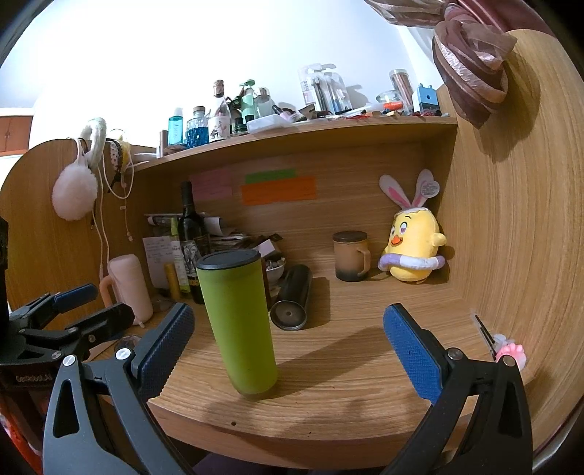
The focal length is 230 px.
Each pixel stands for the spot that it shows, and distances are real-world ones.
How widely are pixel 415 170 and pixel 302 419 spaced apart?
61.7 cm

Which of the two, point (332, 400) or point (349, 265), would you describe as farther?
point (349, 265)

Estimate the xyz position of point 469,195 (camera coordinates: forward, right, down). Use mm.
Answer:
(321, 346, -92)

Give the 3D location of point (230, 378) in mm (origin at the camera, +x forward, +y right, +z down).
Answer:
(231, -70, 162)

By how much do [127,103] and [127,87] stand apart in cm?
9.4

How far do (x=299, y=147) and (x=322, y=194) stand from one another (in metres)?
0.15

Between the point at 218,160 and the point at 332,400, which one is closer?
the point at 332,400

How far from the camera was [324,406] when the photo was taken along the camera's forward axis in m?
0.21

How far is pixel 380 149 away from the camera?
53.6cm

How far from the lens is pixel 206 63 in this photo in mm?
551

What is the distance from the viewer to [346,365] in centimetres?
27.6

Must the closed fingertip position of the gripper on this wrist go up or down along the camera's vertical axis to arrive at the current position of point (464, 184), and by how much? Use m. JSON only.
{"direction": "up", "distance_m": 0.151}

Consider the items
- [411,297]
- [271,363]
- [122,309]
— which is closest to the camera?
[122,309]

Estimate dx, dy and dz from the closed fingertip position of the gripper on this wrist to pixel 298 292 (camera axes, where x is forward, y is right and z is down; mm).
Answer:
(282, 17, 55)

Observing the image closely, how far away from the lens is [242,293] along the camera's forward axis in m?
0.20

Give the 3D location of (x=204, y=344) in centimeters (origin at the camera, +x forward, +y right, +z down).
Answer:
(35.3, -14.7, 17.9)

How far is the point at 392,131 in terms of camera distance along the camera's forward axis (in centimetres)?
38.9

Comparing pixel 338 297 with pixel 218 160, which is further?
pixel 218 160

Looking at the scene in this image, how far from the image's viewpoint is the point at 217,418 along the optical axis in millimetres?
197

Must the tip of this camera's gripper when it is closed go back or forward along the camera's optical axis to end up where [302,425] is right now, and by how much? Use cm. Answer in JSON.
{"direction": "forward", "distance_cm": 5.7}

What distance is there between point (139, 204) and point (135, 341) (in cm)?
36.7

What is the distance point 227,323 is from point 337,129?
1.165ft

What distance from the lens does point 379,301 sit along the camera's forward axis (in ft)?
1.44

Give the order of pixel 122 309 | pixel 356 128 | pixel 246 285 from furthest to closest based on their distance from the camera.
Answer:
pixel 356 128 > pixel 246 285 > pixel 122 309

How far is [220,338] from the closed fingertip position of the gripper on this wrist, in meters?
0.12

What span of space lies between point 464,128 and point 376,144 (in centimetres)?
27.2

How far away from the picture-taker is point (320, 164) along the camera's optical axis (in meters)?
0.58
